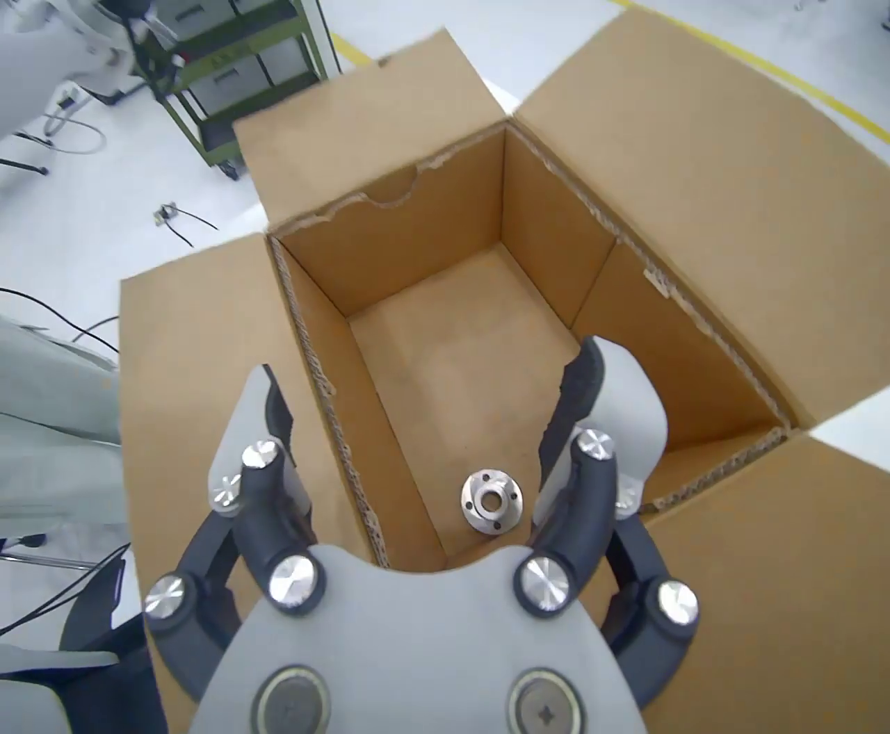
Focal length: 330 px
> The small metal flanged bushing located at 489,495: how wide?
5.6 cm
> Which is closer: the small metal flanged bushing located at 489,495, the box?
the box
> How far from the small metal flanged bushing located at 489,495 is the box located at 662,202?
27.2 cm
